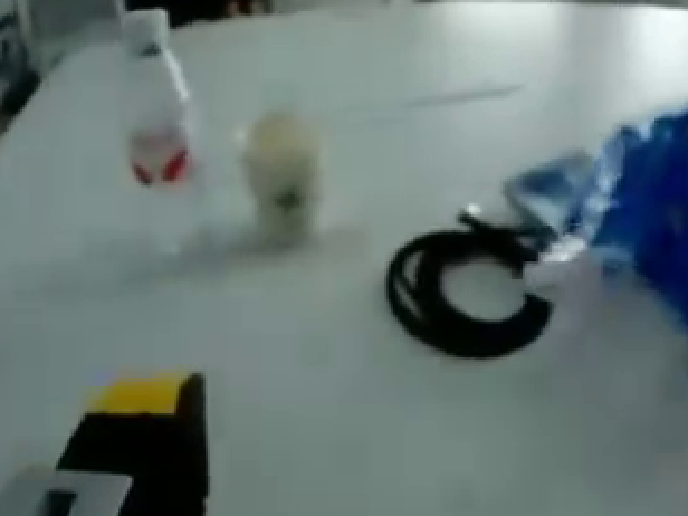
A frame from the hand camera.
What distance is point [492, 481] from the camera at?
About 20.7 cm from the camera.

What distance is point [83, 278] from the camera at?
About 33.3 cm from the camera.

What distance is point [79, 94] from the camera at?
About 65.0 cm from the camera.

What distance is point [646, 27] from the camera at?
About 96.6 cm from the camera.

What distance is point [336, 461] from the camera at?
About 22.5 cm from the camera.

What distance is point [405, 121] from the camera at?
About 51.0 cm from the camera.

